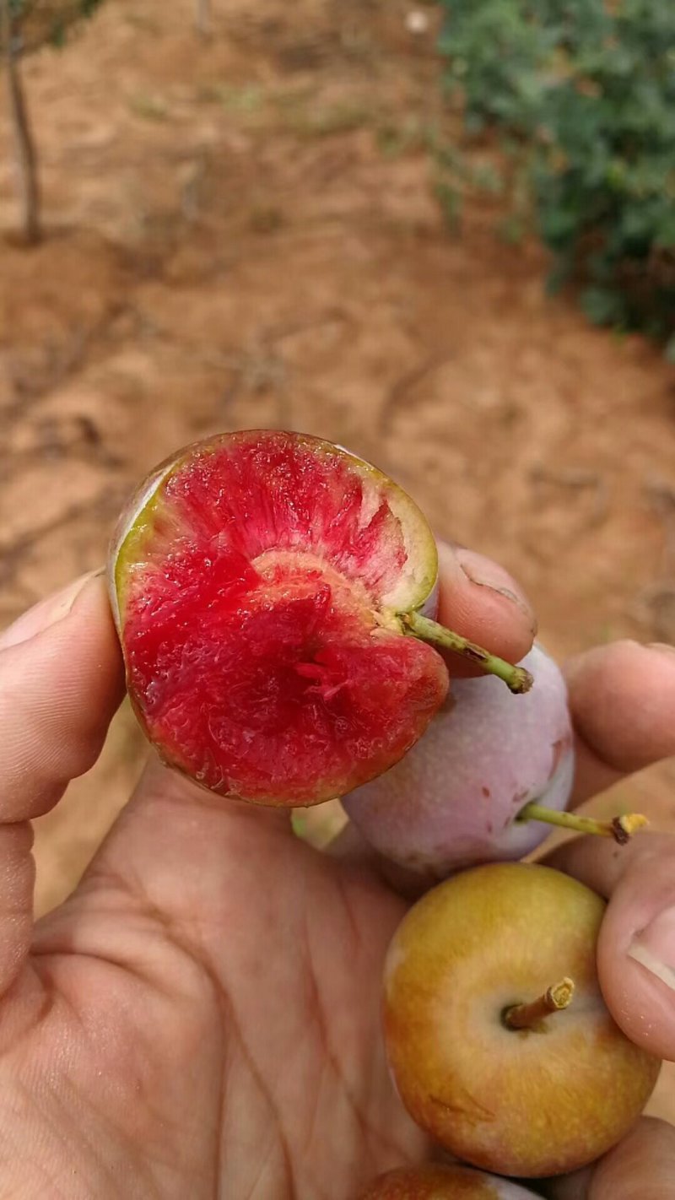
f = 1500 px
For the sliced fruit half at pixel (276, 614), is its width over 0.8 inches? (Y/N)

Y

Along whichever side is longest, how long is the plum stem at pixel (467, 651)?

~0.7 inches

